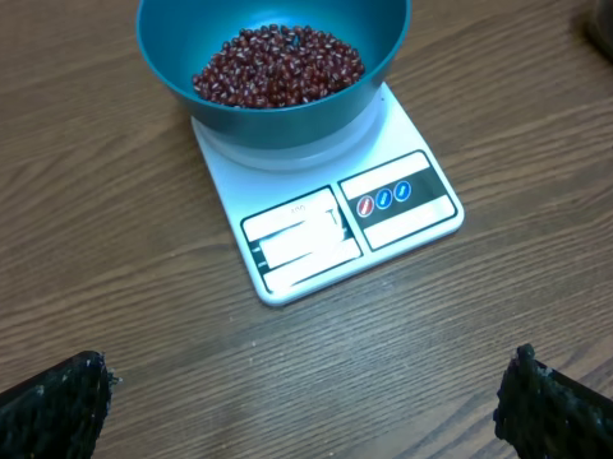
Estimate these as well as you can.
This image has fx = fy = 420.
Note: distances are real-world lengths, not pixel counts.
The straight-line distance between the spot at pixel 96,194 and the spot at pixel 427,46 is 0.310 m.
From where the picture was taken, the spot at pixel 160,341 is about 0.275 m away.
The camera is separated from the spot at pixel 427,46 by 0.373 m.
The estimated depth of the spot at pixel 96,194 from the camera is 0.325 m.
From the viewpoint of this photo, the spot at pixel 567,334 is 0.262 m away.
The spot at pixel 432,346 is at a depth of 0.263 m.
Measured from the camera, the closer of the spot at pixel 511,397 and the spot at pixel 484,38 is the spot at pixel 511,397.
